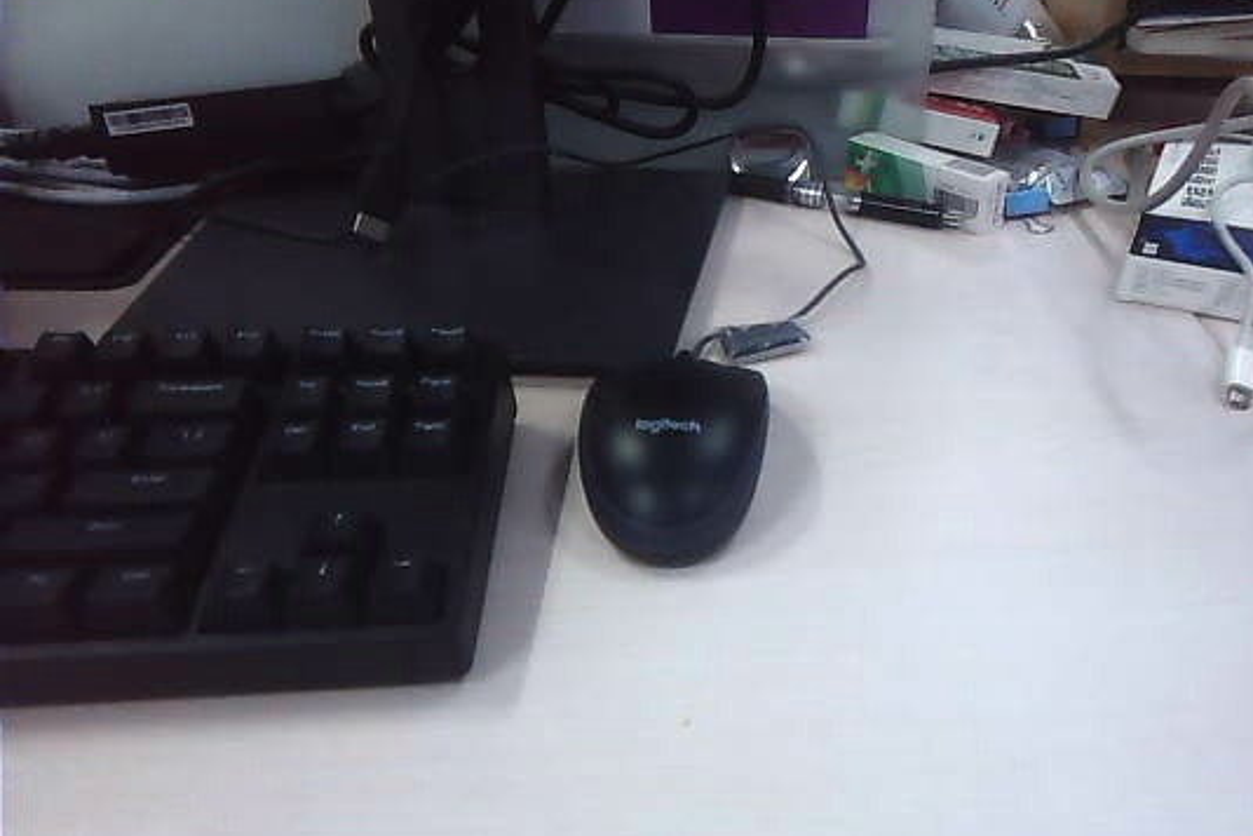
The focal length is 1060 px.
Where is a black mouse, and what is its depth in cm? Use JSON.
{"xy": [669, 430], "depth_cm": 32.7}
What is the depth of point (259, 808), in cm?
25.4
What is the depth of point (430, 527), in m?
0.30
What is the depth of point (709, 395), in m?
0.35
